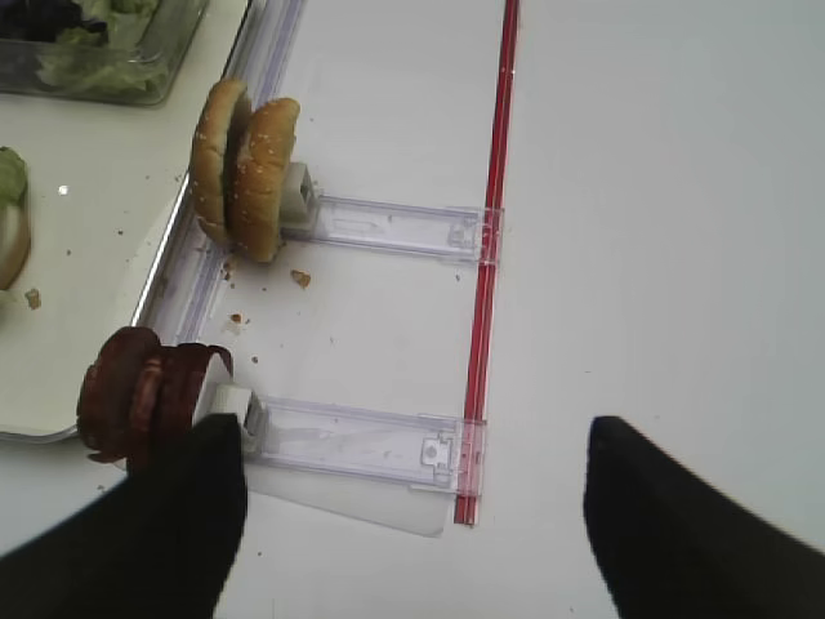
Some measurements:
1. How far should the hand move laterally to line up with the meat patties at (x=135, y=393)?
About 121 mm to the left, I think.
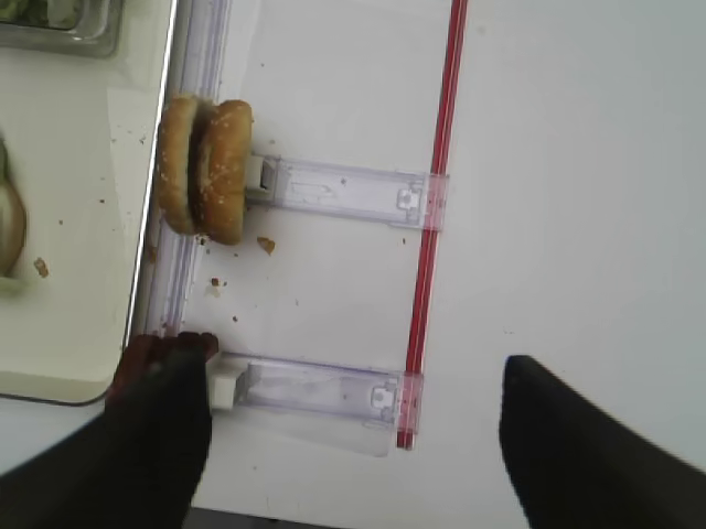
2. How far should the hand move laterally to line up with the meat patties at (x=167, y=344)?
About 110 mm to the left, I think.
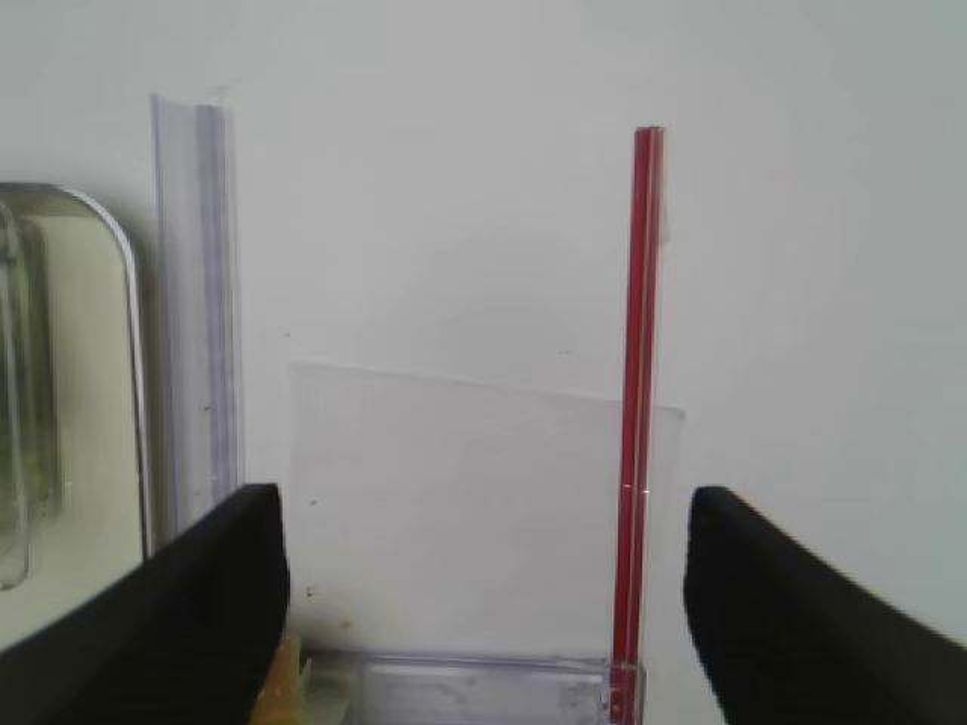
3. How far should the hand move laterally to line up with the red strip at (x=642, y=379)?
About 62 mm to the right, I think.
